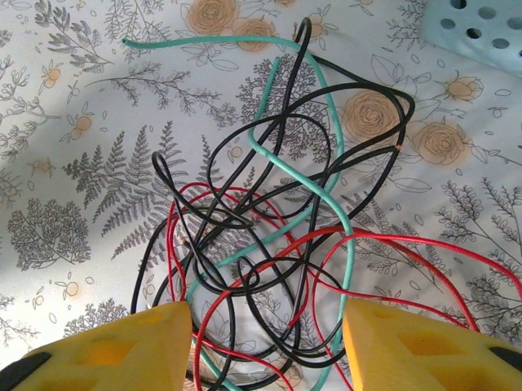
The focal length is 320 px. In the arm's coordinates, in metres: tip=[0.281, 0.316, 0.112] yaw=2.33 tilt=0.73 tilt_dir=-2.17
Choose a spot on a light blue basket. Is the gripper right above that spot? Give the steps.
Light blue basket: at (481, 30)
Going straight down, the gripper lands at: (296, 300)
Gap right in the picture ≈ 0.109 m
Gap up in the picture ≈ 0.139 m
Picture right, in the arm's axes = (cos(yaw), sin(yaw)) = (cos(2.33), sin(2.33)) = (-0.688, 0.725)
Picture up, in the arm's axes = (-sin(yaw), cos(yaw)) = (-0.725, -0.688)
Move = gap right × picture right + gap up × picture up = 0.109 × (-0.688, 0.725) + 0.139 × (-0.725, -0.688) = (-0.176, -0.017) m
New position = tip + move = (0.281, 0.316) + (-0.176, -0.017) = (0.105, 0.299) m
Length of the move = √((-0.176)² + (-0.017)²) = 0.177 m
Lined up (within 0.02 m)? 0.177 ≥ 0.02, so no
